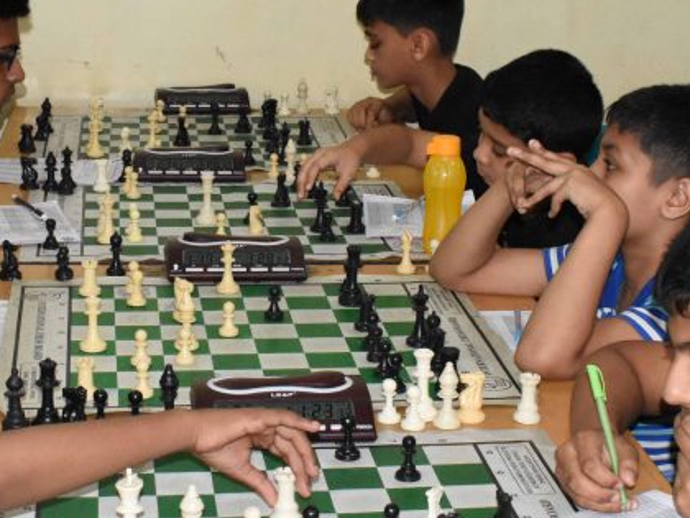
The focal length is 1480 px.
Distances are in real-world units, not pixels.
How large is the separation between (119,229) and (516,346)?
1.19 meters

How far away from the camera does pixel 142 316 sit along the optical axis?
3.05 meters

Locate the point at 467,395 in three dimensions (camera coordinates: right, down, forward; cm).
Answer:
(21, 24, 257)

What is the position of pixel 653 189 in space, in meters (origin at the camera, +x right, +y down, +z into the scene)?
(0.62, -0.14, 3.01)

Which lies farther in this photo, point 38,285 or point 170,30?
point 170,30

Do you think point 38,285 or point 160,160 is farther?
point 160,160

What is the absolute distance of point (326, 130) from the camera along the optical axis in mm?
4896

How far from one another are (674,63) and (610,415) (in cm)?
330

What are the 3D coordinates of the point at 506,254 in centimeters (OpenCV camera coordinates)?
(36, -1, 330)

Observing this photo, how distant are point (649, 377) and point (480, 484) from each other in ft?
1.54

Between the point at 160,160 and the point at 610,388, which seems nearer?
the point at 610,388

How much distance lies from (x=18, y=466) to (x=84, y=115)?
127 inches

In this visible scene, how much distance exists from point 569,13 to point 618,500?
3.50 meters

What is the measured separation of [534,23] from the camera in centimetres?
545

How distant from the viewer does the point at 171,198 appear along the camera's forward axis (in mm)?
3980

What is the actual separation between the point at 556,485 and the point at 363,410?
0.35m

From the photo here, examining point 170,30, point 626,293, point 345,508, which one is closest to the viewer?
point 345,508

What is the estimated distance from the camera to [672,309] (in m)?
2.15

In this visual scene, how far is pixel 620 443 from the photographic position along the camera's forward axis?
242 cm

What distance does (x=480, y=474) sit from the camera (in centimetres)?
236

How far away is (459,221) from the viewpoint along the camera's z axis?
11.0 feet

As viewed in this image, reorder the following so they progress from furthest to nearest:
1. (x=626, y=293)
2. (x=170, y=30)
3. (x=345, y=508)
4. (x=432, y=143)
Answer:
(x=170, y=30), (x=432, y=143), (x=626, y=293), (x=345, y=508)

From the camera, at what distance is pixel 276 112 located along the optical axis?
4.89 m
